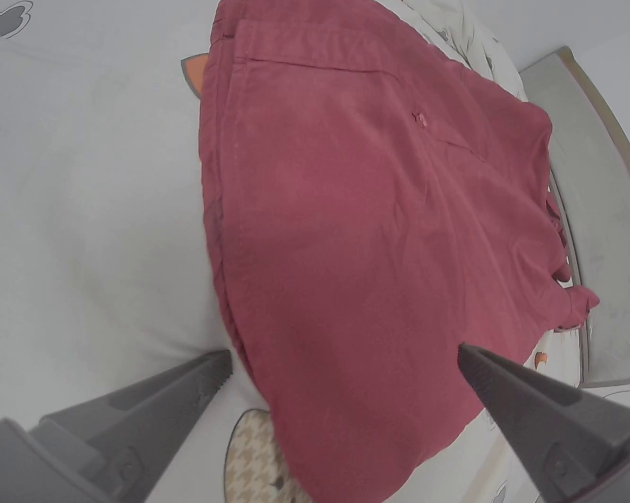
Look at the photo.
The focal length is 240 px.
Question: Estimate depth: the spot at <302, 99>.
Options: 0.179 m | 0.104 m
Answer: 0.104 m

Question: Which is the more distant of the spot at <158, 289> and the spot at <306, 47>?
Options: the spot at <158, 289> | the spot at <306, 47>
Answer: the spot at <306, 47>

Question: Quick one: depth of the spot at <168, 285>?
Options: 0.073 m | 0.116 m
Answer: 0.073 m

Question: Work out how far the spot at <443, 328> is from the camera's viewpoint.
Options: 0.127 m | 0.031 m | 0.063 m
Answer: 0.127 m

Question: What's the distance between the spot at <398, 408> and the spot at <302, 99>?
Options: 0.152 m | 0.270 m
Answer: 0.152 m

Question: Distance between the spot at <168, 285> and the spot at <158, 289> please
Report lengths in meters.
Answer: 0.003 m

